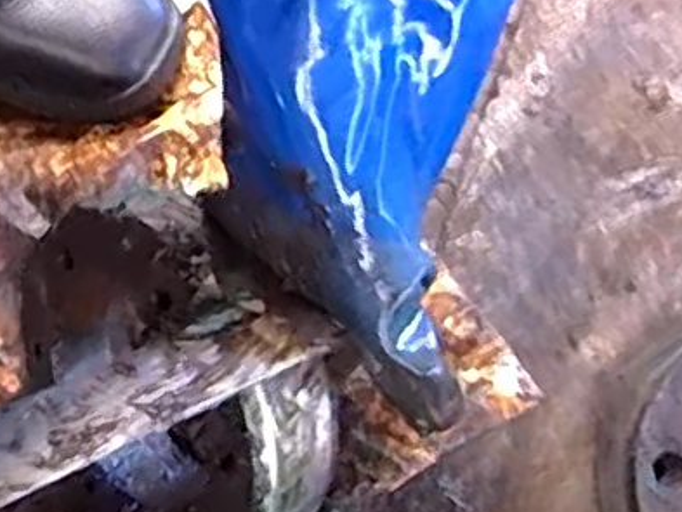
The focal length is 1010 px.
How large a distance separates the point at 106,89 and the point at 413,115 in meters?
0.199

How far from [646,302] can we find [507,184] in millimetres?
93

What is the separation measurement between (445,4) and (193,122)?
194 mm

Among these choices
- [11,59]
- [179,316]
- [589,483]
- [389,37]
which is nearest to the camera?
[389,37]

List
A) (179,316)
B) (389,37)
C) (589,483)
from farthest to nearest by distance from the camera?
(589,483), (179,316), (389,37)

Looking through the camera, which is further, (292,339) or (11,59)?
(11,59)

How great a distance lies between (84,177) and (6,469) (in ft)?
0.729

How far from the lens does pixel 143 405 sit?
32.7cm

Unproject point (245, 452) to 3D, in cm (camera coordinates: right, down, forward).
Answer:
(-3.6, 7.2, 37.3)

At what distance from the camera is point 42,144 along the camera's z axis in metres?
0.504

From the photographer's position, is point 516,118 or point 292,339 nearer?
point 292,339

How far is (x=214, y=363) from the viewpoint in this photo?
346 mm

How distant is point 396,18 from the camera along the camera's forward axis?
33.1 cm

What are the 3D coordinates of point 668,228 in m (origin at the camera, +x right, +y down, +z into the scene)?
(0.168, -0.015, 0.571)

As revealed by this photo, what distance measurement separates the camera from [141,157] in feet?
1.635

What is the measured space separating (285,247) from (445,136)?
0.226 feet

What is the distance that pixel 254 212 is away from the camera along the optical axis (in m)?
0.373

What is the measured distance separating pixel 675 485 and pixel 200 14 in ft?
1.062

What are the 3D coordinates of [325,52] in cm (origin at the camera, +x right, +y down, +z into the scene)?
(-0.6, -6.7, 33.7)

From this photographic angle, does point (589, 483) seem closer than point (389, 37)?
No

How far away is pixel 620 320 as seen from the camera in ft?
1.833

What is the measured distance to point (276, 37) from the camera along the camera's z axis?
0.337m

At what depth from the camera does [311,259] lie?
14.28 inches
